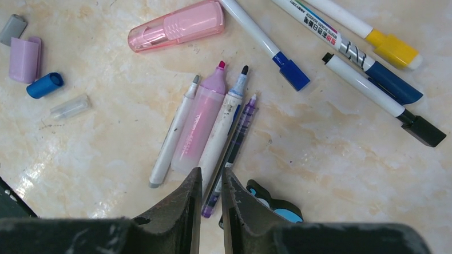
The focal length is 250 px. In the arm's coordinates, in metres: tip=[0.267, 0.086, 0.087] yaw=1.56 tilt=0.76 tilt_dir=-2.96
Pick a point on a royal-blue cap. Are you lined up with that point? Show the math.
Royal-blue cap: pixel (290, 72)
Going straight down, the gripper lands at: (227, 153)
Gap right in the picture ≈ 0.049 m
Gap up in the picture ≈ 0.067 m
Picture right, in the arm's axes = (cos(yaw), sin(yaw)) = (cos(1.56), sin(1.56)) = (0.011, 1.000)
Picture up, in the arm's axes = (-sin(yaw), cos(yaw)) = (-1.000, 0.011)
Move = gap right * picture right + gap up * picture up = 0.049 * (0.011, 1.000) + 0.067 * (-1.000, 0.011) = (-0.066, 0.050) m
Target = tip + move = (0.267, 0.086) + (-0.066, 0.050) = (0.201, 0.136) m
Length of the move = sqrt((-0.066)^2 + 0.050^2) = 0.083 m
Lined up (within 0.02 m)? 0.083 >= 0.02, so no
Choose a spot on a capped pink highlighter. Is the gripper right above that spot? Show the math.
Capped pink highlighter: pixel (176, 26)
Going straight down, the gripper lands at: (227, 153)
Gap right in the picture ≈ -0.042 m
Gap up in the picture ≈ 0.105 m
Picture right, in the arm's axes = (cos(yaw), sin(yaw)) = (cos(1.56), sin(1.56)) = (0.011, 1.000)
Picture up, in the arm's axes = (-sin(yaw), cos(yaw)) = (-1.000, 0.011)
Move = gap right * picture right + gap up * picture up = -0.042 * (0.011, 1.000) + 0.105 * (-1.000, 0.011) = (-0.105, -0.041) m
Target = tip + move = (0.267, 0.086) + (-0.105, -0.041) = (0.162, 0.045) m
Length of the move = sqrt((-0.105)^2 + (-0.041)^2) = 0.113 m
Lined up (within 0.02 m)? 0.113 >= 0.02, so no
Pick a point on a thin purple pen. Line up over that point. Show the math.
Thin purple pen: pixel (237, 142)
Going straight down, the gripper lands at: (227, 153)
Gap right in the picture ≈ 0.008 m
Gap up in the picture ≈ 0.010 m
Picture right, in the arm's axes = (cos(yaw), sin(yaw)) = (cos(1.56), sin(1.56)) = (0.011, 1.000)
Picture up, in the arm's axes = (-sin(yaw), cos(yaw)) = (-1.000, 0.011)
Move = gap right * picture right + gap up * picture up = 0.008 * (0.011, 1.000) + 0.010 * (-1.000, 0.011) = (-0.010, 0.008) m
Target = tip + move = (0.267, 0.086) + (-0.010, 0.008) = (0.257, 0.094) m
Length of the move = sqrt((-0.010)^2 + 0.008^2) = 0.013 m
Lined up before the move (within 0.02 m)? 0.013 < 0.02, so yes
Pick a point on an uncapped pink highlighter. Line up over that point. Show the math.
Uncapped pink highlighter: pixel (196, 129)
Going straight down, the gripper lands at: (227, 153)
Gap right in the picture ≈ -0.026 m
Gap up in the picture ≈ 0.021 m
Picture right, in the arm's axes = (cos(yaw), sin(yaw)) = (cos(1.56), sin(1.56)) = (0.011, 1.000)
Picture up, in the arm's axes = (-sin(yaw), cos(yaw)) = (-1.000, 0.011)
Move = gap right * picture right + gap up * picture up = -0.026 * (0.011, 1.000) + 0.021 * (-1.000, 0.011) = (-0.021, -0.026) m
Target = tip + move = (0.267, 0.086) + (-0.021, -0.026) = (0.246, 0.060) m
Length of the move = sqrt((-0.021)^2 + (-0.026)^2) = 0.033 m
Lined up before the move (within 0.02 m)? 0.033 >= 0.02, so no
